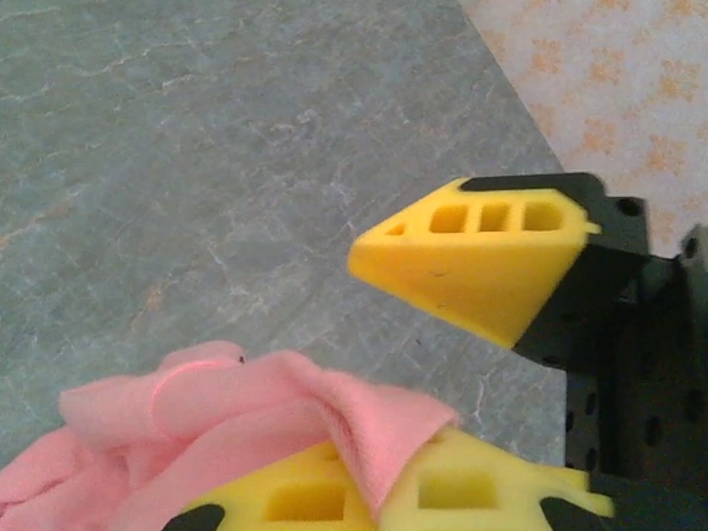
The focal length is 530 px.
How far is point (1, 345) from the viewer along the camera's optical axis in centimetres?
36.1

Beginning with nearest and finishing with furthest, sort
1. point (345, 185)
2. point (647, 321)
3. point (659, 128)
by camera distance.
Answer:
1. point (647, 321)
2. point (345, 185)
3. point (659, 128)

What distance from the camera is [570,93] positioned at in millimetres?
727

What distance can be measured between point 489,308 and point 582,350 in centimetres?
3.4

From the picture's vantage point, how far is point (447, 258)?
0.138 meters

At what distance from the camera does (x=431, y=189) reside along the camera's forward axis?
1.923 feet

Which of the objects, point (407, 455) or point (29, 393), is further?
point (29, 393)

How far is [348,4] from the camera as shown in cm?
64.1

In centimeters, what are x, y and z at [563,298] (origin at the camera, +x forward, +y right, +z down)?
(14.0, 5.7, 0.9)

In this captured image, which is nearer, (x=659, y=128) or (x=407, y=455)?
(x=407, y=455)

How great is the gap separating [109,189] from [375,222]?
24.5 centimetres

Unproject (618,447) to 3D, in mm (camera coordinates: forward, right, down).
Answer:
(130, 66, 46)

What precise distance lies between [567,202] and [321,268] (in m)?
0.367

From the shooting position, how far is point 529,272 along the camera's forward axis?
13.5 cm

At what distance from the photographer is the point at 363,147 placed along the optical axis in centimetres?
56.5

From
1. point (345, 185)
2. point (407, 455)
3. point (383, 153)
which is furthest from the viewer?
point (383, 153)

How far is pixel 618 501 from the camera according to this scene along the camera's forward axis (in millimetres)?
88

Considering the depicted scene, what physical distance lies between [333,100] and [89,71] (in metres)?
0.237

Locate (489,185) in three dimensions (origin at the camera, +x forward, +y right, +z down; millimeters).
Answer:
(143, 37, -22)

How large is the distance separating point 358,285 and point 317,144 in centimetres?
15.6

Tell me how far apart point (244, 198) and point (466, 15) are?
486 millimetres

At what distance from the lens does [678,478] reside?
10.1 centimetres

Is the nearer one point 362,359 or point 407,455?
point 407,455
